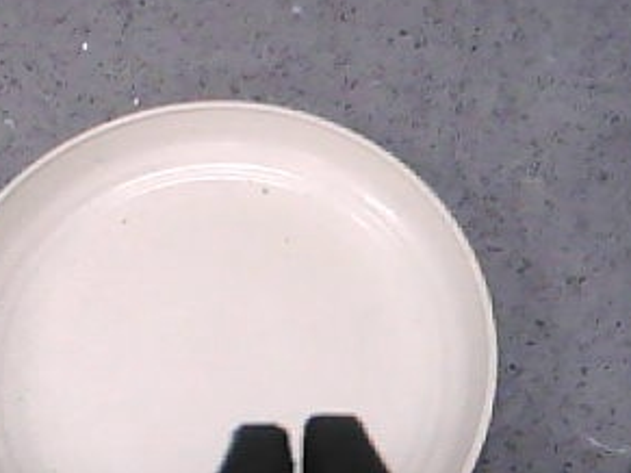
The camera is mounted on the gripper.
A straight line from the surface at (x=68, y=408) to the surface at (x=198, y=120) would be 0.12 m long.
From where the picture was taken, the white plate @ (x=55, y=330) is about 0.39 m away.
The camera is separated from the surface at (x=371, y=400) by 0.38 m.
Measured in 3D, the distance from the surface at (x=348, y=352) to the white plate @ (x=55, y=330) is 0.11 m.
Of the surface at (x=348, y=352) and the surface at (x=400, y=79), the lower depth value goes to the surface at (x=348, y=352).
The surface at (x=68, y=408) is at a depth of 0.38 m.
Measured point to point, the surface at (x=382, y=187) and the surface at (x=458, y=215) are 0.04 m apart.
